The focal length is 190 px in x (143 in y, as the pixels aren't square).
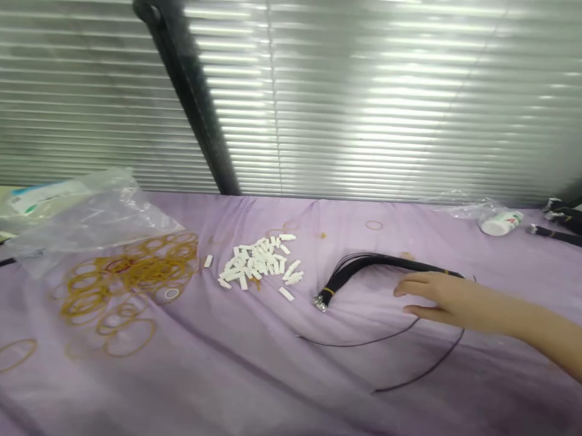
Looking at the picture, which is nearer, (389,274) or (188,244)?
(389,274)

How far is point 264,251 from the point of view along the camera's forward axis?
0.410m

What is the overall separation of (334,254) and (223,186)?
41.0 cm

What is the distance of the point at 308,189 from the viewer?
23.03 inches

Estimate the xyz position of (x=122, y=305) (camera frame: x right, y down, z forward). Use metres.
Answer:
(-0.263, 0.184, 0.338)

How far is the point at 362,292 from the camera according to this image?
0.324 m

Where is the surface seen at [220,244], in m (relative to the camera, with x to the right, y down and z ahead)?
(-0.149, 0.075, 0.433)

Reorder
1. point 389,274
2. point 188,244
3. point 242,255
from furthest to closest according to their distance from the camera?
point 188,244 > point 242,255 > point 389,274

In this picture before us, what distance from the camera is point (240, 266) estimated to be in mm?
379

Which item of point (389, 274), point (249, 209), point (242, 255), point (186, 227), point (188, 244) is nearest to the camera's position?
point (389, 274)

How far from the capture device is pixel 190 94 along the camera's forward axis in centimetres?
39.7

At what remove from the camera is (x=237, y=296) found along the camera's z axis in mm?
333

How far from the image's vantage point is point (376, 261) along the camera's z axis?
337 mm

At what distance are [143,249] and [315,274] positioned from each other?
0.362 meters

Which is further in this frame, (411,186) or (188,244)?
(411,186)

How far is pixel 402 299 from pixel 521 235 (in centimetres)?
43.8

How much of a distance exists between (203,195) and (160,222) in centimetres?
17.5

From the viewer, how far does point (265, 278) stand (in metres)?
0.358

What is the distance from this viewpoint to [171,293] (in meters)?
0.350

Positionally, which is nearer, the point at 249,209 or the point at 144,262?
the point at 144,262

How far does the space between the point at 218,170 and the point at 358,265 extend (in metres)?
0.468

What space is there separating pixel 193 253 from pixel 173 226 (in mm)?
112

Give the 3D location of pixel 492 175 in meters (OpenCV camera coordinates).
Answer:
(0.562, -0.157, 0.466)
